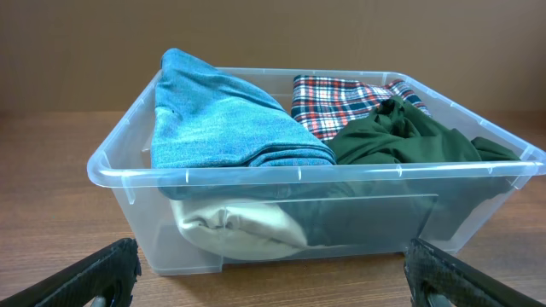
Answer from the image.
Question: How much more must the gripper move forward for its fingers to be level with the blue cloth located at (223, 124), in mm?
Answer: 212

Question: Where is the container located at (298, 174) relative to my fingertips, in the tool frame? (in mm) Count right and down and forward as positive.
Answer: +18, +28, +102

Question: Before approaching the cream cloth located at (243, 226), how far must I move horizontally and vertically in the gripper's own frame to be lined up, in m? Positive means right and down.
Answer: -0.025, +0.083

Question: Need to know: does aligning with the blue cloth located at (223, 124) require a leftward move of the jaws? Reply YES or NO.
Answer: YES

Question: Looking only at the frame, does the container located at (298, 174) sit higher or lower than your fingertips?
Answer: higher

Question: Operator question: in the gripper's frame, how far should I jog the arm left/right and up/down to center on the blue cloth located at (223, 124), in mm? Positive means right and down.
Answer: -55, +31

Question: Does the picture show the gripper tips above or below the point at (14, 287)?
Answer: above

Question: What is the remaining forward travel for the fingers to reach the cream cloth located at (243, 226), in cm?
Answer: 10.9

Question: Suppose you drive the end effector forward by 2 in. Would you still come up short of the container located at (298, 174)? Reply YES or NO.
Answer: YES

